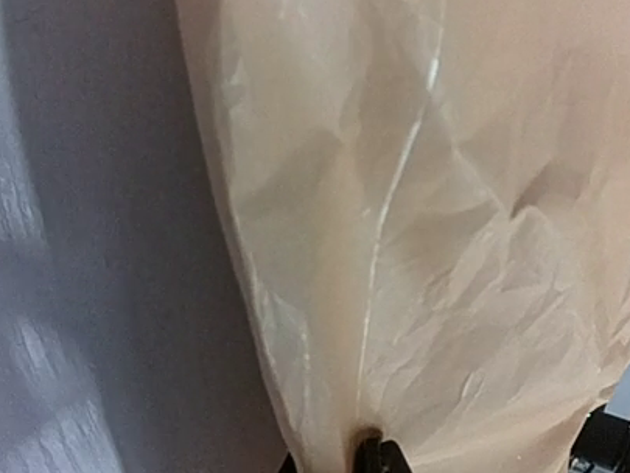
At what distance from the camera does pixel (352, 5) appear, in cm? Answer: 9.4 cm.
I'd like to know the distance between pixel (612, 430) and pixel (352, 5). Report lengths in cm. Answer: 59.2 cm.
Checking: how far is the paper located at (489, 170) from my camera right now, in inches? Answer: 4.6 in.
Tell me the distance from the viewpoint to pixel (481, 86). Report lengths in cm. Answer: 11.1 cm.
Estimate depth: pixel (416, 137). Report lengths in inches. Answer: 4.2 in.
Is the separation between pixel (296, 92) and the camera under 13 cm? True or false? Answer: True.
